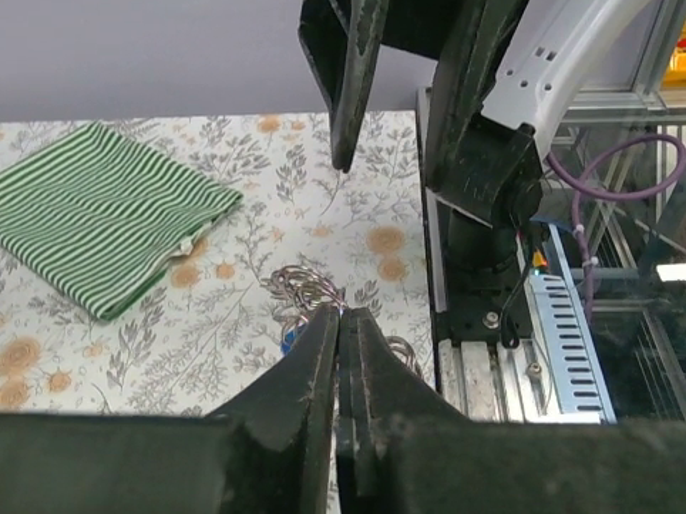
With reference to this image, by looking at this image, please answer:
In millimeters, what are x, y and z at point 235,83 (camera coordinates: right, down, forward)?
(-148, -239, 760)

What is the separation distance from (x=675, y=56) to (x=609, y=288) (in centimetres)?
40.4

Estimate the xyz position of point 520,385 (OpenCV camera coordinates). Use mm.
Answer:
(142, 102, 441)

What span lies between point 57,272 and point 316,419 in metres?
0.543

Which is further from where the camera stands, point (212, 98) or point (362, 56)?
point (212, 98)

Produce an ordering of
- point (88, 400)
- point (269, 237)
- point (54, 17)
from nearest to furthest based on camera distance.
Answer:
point (88, 400)
point (269, 237)
point (54, 17)

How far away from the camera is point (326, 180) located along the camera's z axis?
63.5cm

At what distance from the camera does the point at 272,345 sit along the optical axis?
0.484 metres

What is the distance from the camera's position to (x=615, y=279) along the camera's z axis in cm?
51.1

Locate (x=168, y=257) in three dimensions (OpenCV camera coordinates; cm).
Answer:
(-17.2, 0.0, 54.8)

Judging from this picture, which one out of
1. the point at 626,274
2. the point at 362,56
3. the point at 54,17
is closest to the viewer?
the point at 362,56

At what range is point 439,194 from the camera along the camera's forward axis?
0.456 meters

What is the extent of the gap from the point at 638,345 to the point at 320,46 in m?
0.405

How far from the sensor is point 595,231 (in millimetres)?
555

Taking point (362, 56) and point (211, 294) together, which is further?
point (211, 294)

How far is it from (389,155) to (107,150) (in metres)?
0.344

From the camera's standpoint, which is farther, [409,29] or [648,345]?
[648,345]

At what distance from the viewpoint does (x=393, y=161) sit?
2.138 feet

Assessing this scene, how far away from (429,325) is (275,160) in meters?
0.296

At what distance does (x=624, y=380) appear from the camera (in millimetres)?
439

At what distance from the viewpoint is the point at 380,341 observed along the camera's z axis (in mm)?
115

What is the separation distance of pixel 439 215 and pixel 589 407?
0.233 meters

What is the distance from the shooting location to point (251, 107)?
0.784 metres
